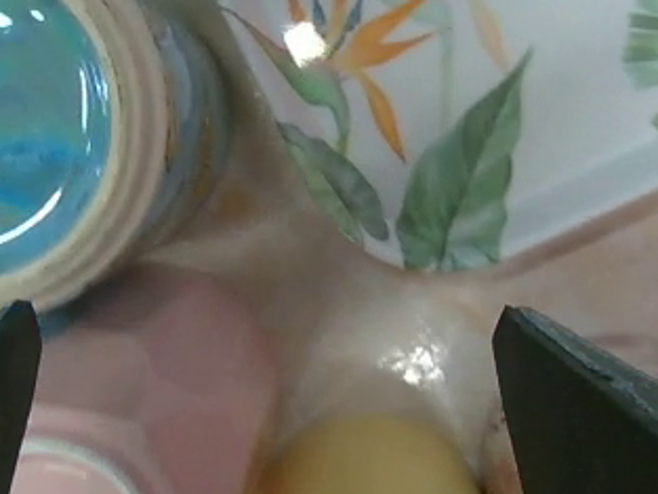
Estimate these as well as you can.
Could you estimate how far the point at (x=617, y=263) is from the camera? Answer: 27.5 cm
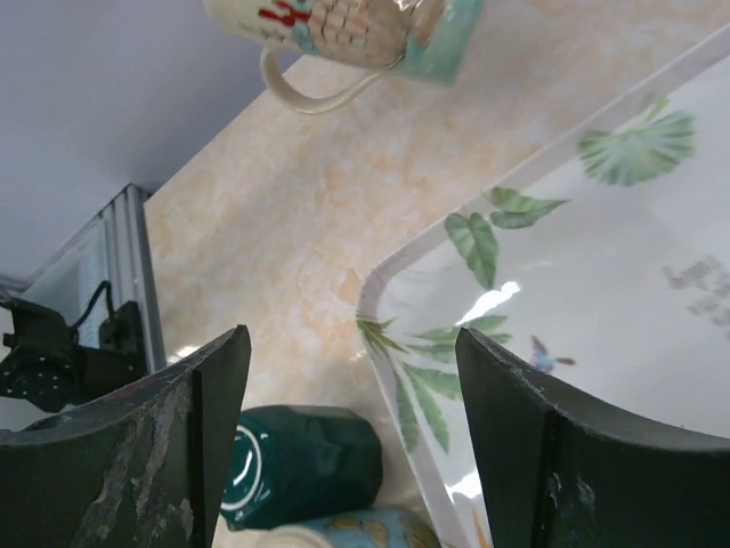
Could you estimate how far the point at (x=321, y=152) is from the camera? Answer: 47.8 cm
